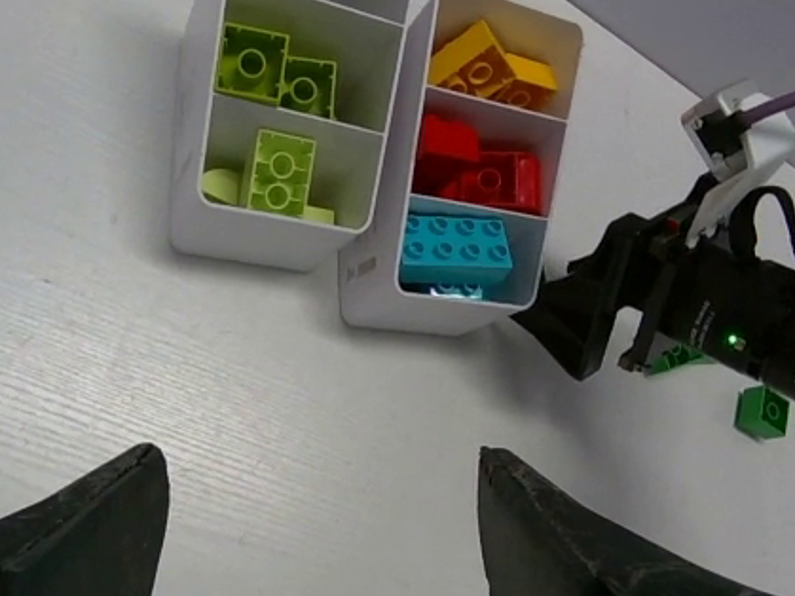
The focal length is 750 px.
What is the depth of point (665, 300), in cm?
40.1
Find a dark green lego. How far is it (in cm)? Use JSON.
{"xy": [763, 410], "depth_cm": 58.3}
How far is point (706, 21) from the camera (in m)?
0.590
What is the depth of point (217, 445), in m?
0.413
